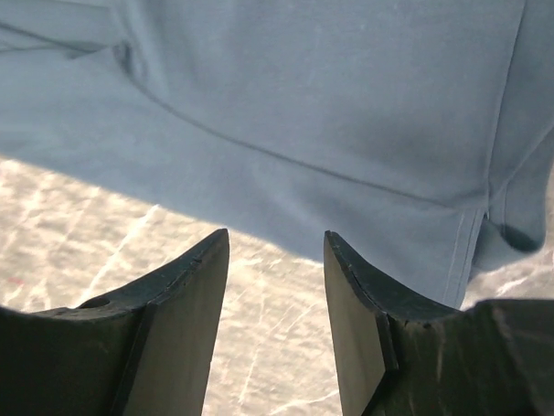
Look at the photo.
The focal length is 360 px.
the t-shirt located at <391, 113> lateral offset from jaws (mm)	right 63
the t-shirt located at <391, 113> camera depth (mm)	201
